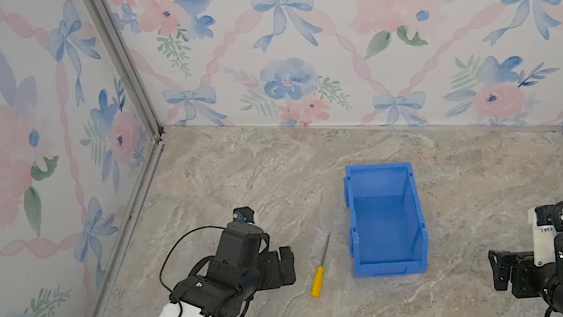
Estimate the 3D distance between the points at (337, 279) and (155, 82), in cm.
69.5
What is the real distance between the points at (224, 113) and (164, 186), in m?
0.266
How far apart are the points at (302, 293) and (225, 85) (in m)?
0.578
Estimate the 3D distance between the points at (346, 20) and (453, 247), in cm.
58.0
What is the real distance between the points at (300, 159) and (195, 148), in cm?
28.9
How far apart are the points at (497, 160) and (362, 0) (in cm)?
54.0
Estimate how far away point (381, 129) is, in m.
1.237
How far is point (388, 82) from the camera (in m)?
1.151
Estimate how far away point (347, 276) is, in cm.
95.0
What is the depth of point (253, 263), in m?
0.673
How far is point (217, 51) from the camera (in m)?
1.070
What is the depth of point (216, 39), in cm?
104.7
